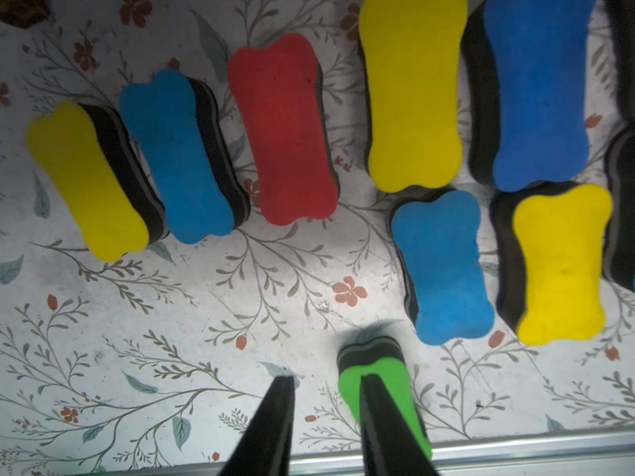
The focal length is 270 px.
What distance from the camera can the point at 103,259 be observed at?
0.476 feet

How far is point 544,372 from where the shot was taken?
0.150 metres

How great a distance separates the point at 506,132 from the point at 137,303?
0.707 feet

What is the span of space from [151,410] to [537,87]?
0.939 ft

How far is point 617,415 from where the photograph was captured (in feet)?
0.497

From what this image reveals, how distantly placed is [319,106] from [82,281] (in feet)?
0.596

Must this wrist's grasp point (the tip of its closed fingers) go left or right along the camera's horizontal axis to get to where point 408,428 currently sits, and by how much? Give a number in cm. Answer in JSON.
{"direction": "right", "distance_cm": 2.2}

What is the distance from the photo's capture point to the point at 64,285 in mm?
178

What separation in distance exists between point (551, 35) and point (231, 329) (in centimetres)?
19.7

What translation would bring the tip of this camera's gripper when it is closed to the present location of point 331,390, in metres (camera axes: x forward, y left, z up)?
(0.078, -0.007, -0.042)

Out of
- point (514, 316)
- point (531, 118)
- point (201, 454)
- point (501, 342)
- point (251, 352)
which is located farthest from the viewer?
point (201, 454)

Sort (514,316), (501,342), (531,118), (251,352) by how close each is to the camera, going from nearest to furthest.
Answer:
(531,118)
(514,316)
(501,342)
(251,352)

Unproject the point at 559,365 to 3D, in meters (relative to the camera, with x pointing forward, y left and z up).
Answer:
(0.148, -0.137, -0.067)

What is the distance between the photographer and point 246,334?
0.558 ft

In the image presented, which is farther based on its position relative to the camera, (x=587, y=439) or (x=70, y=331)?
(x=70, y=331)

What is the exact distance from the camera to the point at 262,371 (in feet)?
0.581

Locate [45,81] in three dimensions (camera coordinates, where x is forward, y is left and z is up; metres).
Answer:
(0.140, 0.140, 0.075)

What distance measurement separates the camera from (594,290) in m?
0.114

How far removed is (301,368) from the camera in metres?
0.172

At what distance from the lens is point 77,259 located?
0.558 ft

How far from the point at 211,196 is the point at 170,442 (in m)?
0.197

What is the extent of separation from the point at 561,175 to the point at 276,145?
0.114 m

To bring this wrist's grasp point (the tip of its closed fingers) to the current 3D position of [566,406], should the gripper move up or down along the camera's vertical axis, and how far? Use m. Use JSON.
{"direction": "down", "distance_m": 0.043}

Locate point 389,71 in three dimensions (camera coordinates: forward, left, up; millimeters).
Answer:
(100, -28, 59)

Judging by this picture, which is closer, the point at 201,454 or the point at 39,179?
the point at 39,179

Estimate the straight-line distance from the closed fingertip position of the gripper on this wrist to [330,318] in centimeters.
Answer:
6.3
